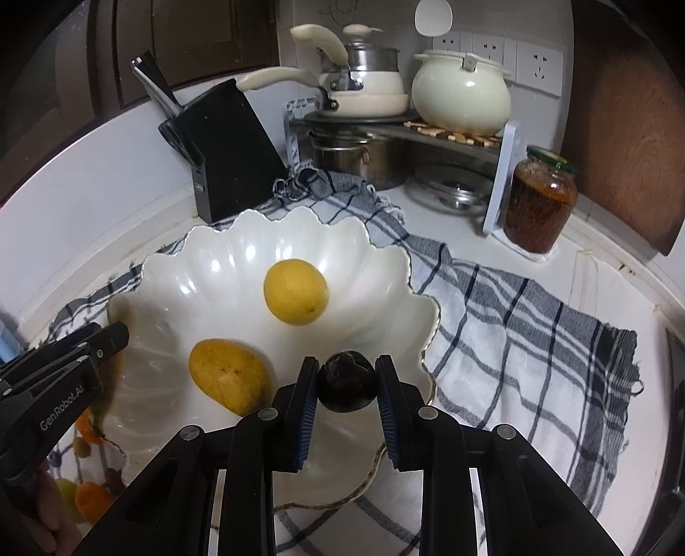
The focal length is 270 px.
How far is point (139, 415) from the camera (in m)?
0.146
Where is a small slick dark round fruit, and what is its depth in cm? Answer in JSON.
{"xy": [346, 381], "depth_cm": 10.6}
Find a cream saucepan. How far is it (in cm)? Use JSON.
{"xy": [364, 92], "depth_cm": 33.1}
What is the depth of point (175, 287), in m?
0.243
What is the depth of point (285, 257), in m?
0.276
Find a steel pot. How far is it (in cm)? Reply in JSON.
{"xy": [355, 158], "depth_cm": 40.2}
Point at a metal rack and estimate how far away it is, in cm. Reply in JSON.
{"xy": [449, 143], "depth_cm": 28.3}
